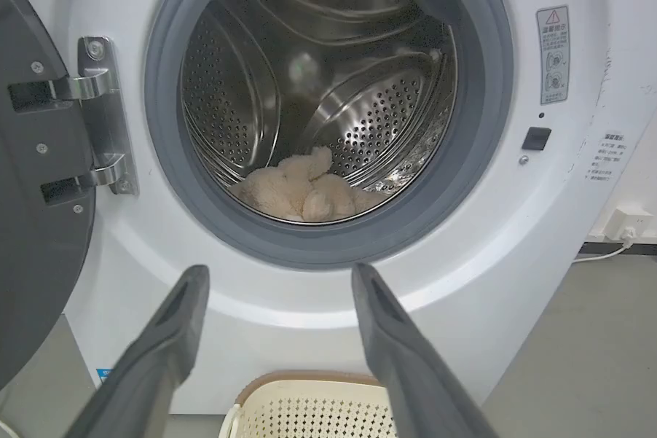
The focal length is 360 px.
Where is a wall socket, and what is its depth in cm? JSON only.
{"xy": [630, 217], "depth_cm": 97.2}
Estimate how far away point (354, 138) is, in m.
0.703
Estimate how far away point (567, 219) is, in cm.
37.0
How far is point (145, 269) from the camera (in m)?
0.400
